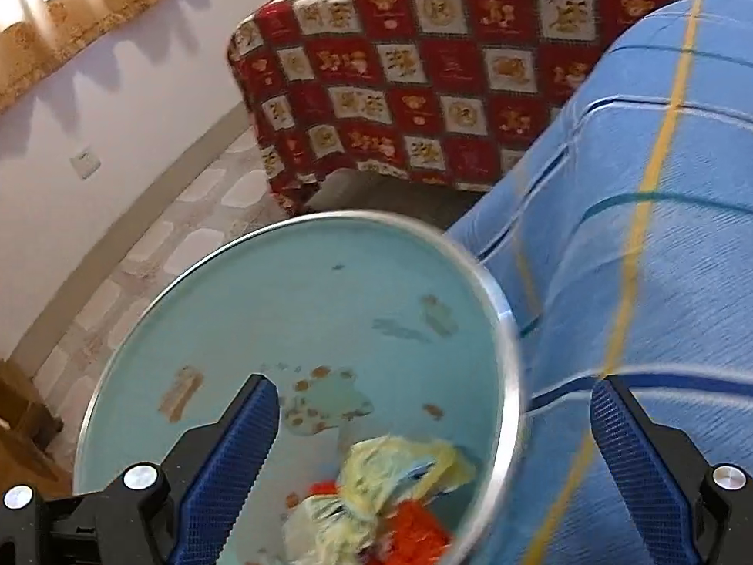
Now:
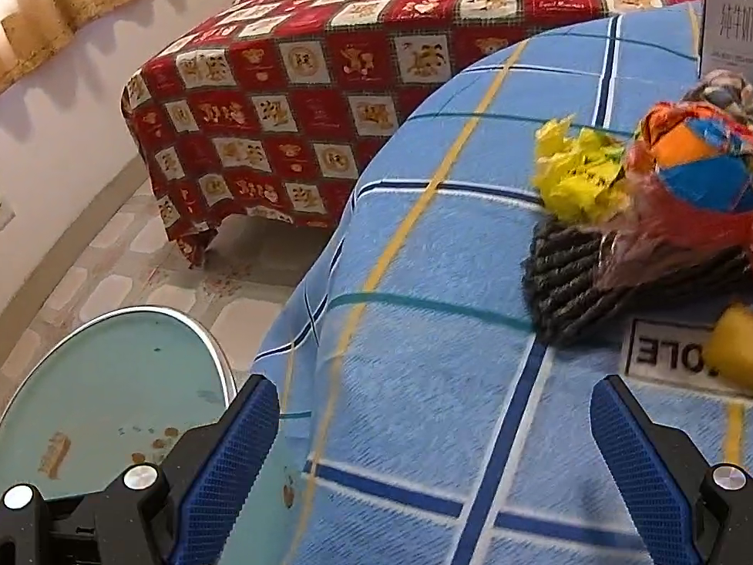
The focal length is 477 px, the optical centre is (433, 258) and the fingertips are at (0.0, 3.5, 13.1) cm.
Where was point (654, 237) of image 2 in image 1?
out of view
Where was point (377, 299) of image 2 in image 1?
[664, 198]
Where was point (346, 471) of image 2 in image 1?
[674, 373]
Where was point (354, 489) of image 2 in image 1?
[691, 390]
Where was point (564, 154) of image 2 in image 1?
out of view
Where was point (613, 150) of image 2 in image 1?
out of view
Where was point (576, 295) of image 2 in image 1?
out of view
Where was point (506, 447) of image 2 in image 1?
out of view
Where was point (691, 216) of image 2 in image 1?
out of view
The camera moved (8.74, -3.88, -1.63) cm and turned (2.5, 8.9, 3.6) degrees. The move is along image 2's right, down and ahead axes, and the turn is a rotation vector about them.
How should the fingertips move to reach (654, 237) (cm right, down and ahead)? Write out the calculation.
In image 1: out of view, so can't triangulate
Depth by eye: about 15.0 cm
Right of the camera: about 7.5 cm
Down from the camera: about -0.7 cm
Offset = (right, down, depth) - fingertips = (7.5, -0.7, 15.0) - (0.0, 3.5, 13.1) = (7.5, -4.2, 1.9) cm
Between the fingers? no
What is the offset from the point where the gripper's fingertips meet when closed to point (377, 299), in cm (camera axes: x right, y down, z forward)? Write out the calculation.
In image 1: (664, 198)
Lens distortion: too large to triangulate
Depth by eye: about 20.5 cm
Right of the camera = (x - centre x) * depth / focal length = (377 - 433) * 20.5 / 477 = -2.4 cm
Down from the camera = (y - centre y) * depth / focal length = (299 - 258) * 20.5 / 477 = 1.8 cm
Offset = (right, down, depth) - fingertips = (-2.4, 1.8, 20.5) - (0.0, 3.5, 13.1) = (-2.4, -1.7, 7.4) cm
Between the fingers? no
